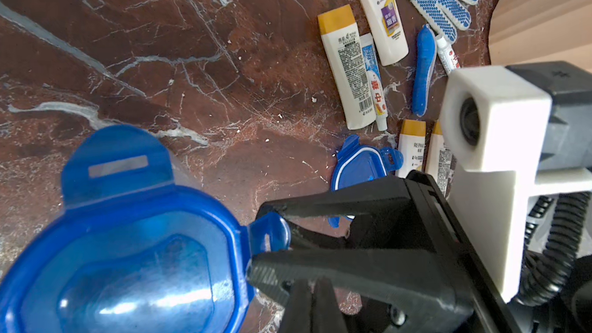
**Tell me the width of the bottle @ 338,28 in the real world.**
I'd put it at 1.3 inches.

**Which of these two is further from the camera: the blue lid @ 365,162, the bottle @ 338,28?**
The blue lid is more distant.

**Work out how far the blue lid @ 365,162 is from the bottle @ 338,28.**
roughly 6.1 inches

